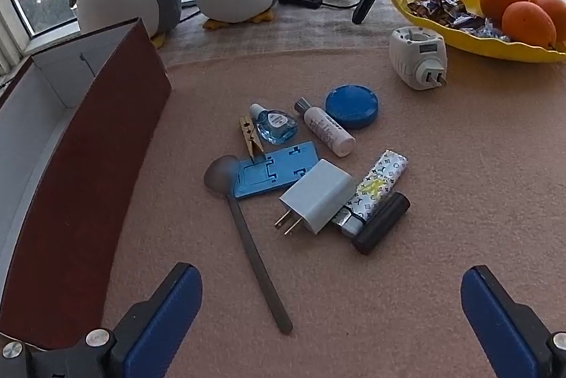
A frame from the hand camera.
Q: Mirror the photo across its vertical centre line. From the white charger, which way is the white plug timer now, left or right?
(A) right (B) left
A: B
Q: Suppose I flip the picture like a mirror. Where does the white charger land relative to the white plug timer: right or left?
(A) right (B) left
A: A
